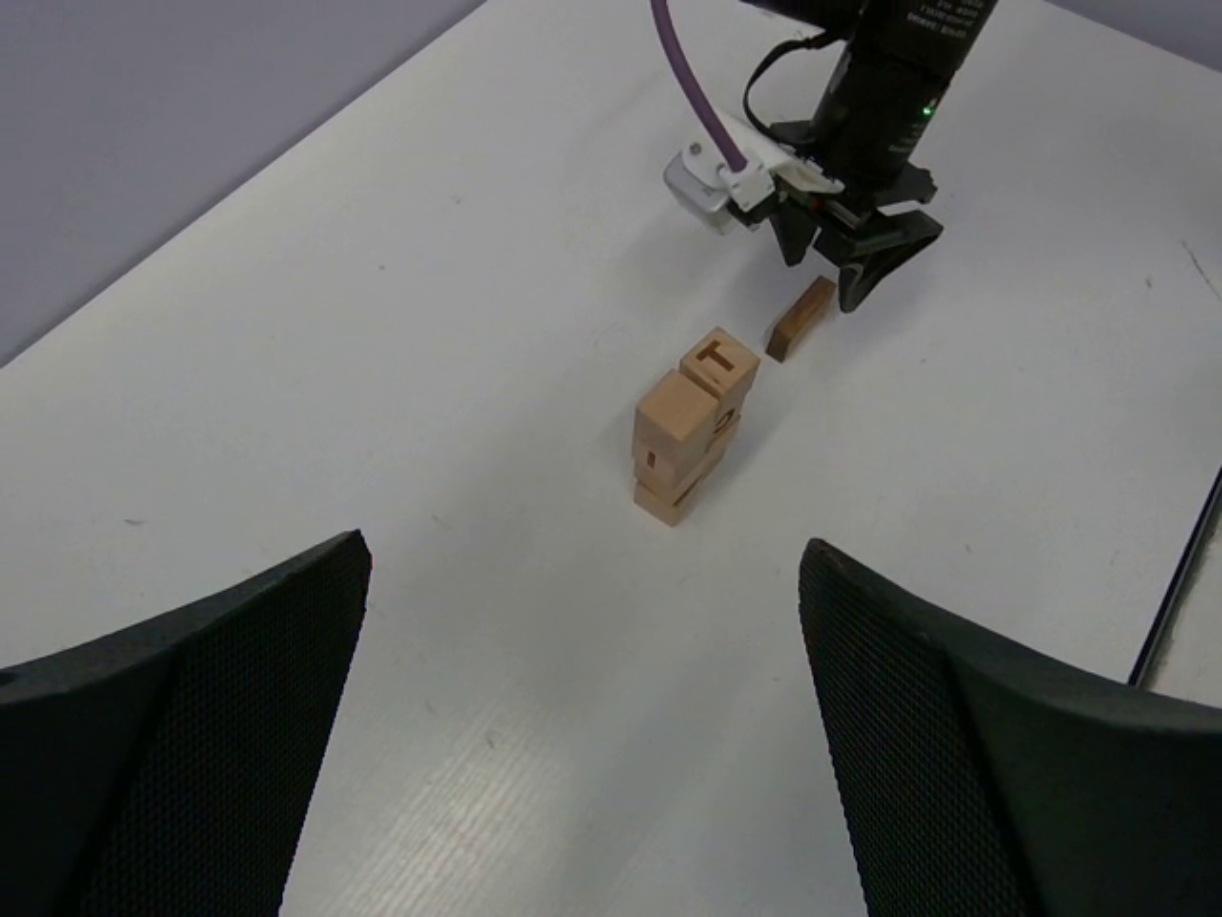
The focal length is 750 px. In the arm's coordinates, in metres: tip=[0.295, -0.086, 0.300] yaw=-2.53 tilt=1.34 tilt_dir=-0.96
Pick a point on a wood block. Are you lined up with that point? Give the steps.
Wood block: at (812, 304)
Spot straight below the gripper: (605, 732)
Error right in the picture ~ 0.137 m
Error up in the picture ~ 0.273 m
Picture right, in the arm's axes = (cos(yaw), sin(yaw)) = (cos(-2.53), sin(-2.53)) = (-0.819, -0.574)
Picture up, in the arm's axes = (-sin(yaw), cos(yaw)) = (0.574, -0.819)
Move = error right * picture right + error up * picture up = 0.137 * (-0.819, -0.574) + 0.273 * (0.574, -0.819) = (0.044, -0.302) m
Goal = tip + move = (0.295, -0.086) + (0.044, -0.302) = (0.339, -0.388) m
Length of the move = sqrt(0.044**2 + (-0.302)**2) = 0.305 m
Lined up (within 0.02 m)? 0.305 >= 0.02, so no
